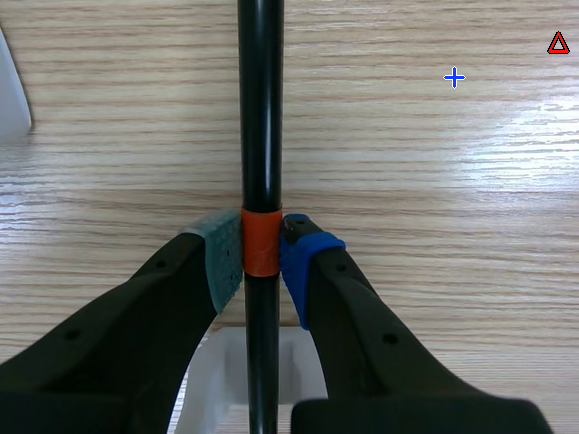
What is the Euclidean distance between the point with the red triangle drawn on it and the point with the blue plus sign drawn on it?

Looks like 33 mm.

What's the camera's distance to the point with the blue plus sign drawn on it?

Maybe 115 mm.

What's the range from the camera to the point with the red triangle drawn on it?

110 mm or so.

